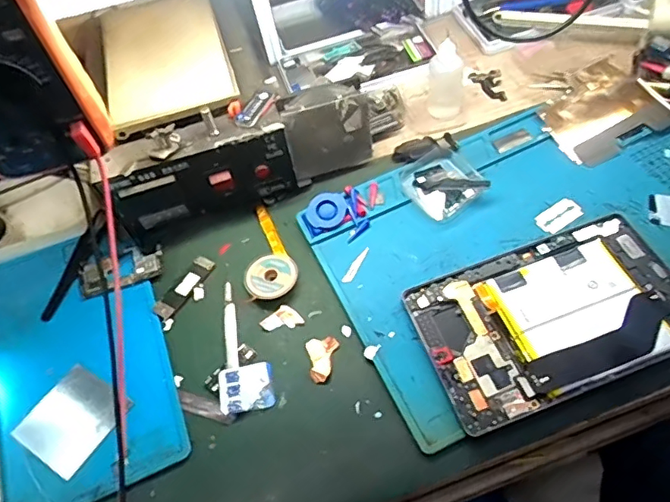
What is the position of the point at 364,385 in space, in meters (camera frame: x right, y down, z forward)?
(0.023, 0.103, 0.403)

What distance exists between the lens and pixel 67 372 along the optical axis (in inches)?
17.54

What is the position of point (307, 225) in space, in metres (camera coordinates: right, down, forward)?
(-0.025, -0.023, 0.487)

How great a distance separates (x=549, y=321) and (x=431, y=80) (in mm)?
272

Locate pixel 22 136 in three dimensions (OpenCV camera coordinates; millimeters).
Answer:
(-204, -75, 357)

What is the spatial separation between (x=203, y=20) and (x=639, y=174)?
0.440 meters

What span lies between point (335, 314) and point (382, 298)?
0.137 feet

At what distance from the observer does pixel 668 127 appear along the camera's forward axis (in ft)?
1.595

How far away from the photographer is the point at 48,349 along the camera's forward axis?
0.457 meters

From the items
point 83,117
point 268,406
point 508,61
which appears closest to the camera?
point 83,117

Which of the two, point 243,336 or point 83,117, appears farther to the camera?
point 243,336

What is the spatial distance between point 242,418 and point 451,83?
37.4cm

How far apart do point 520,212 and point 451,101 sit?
154 mm

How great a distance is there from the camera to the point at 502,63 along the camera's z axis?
587 millimetres

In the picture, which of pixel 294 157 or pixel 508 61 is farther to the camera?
pixel 508 61

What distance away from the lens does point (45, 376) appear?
0.444 metres

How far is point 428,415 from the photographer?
379mm

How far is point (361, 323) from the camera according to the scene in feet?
1.414

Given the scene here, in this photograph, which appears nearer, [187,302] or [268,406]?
[268,406]

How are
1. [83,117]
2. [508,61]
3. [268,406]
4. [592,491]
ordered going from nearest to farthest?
[83,117], [268,406], [508,61], [592,491]

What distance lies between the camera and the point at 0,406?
16.87 inches

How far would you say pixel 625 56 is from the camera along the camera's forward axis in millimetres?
572

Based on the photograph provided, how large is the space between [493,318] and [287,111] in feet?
0.805
